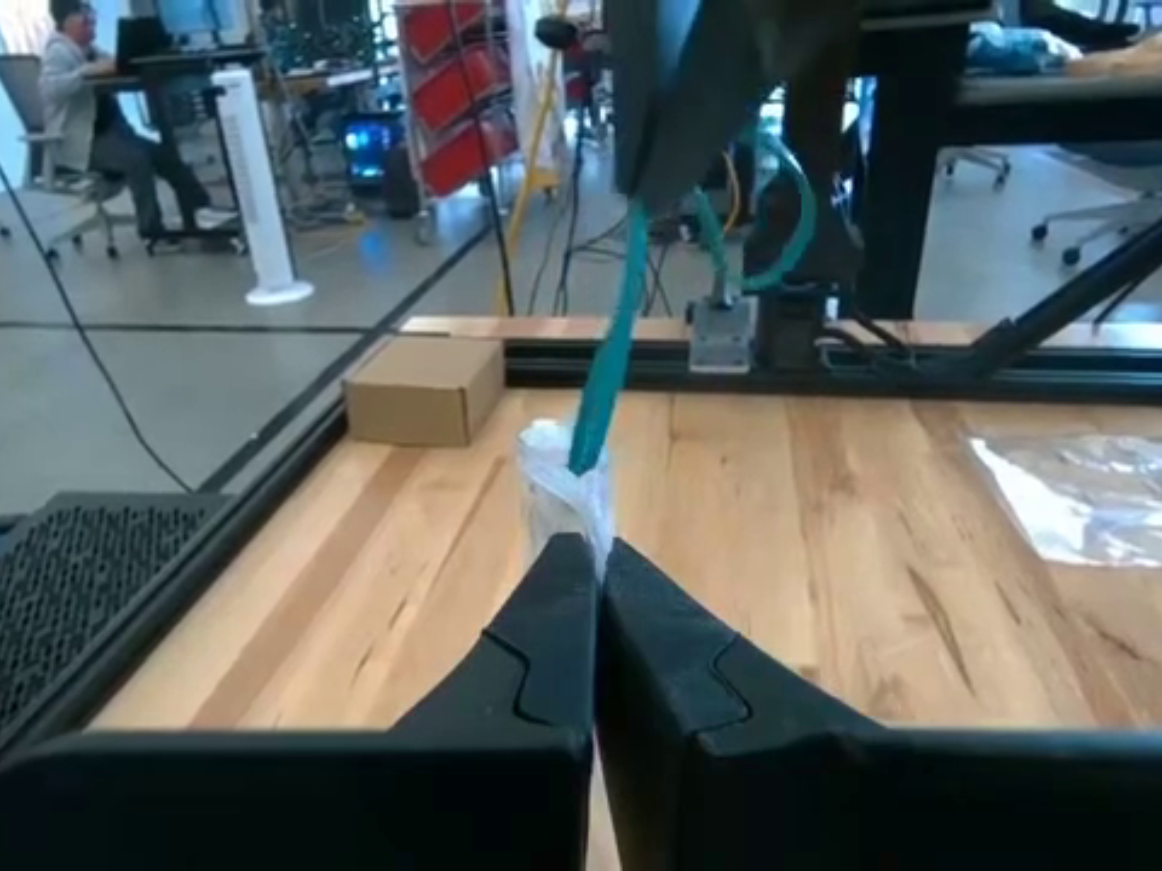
Looking at the cardboard box located at (422, 395), how wide is it? -> Around 13 centimeters
